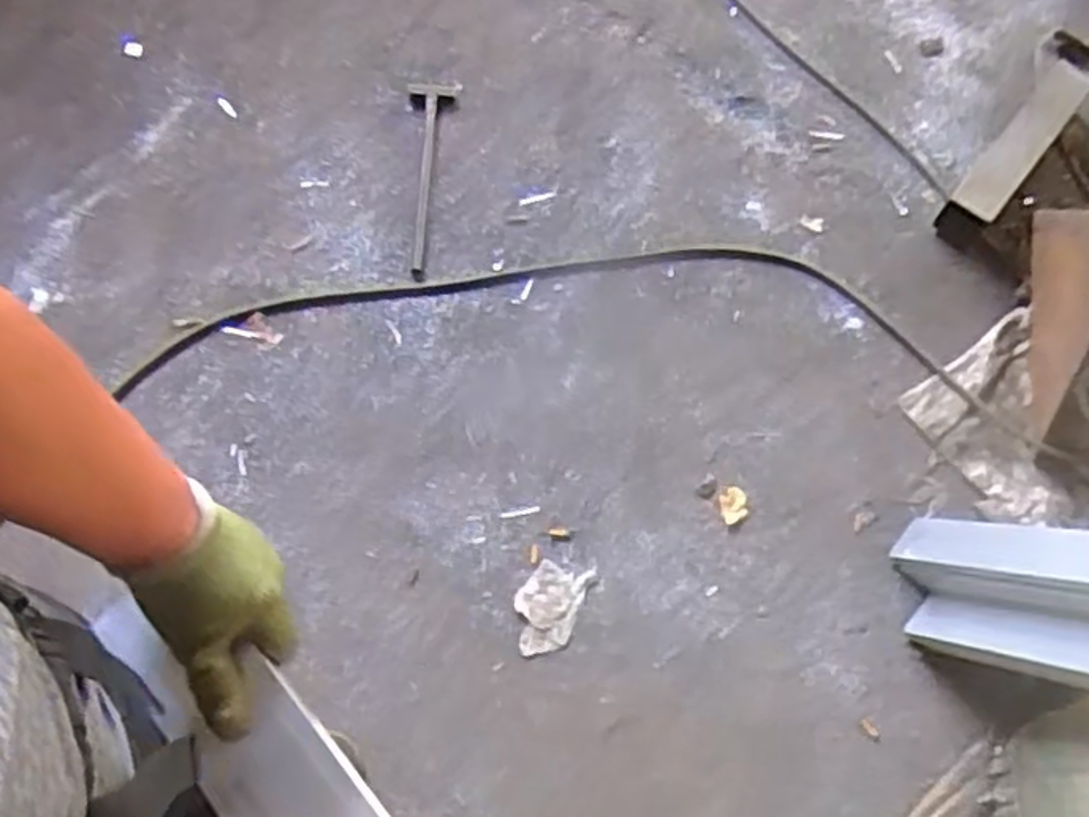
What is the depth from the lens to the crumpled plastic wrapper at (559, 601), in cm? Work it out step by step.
Opposite edges: (564, 566), (524, 657)
Real size across the view ≈ 14.5 cm
Size in the image = √((564 − 524)² + (657 − 566)²) = 99 px
Focal length ≈ 970 px
Distance = focal length × real size ÷ size in the image = 970 × 14.5 ÷ 99 = 142.1 cm
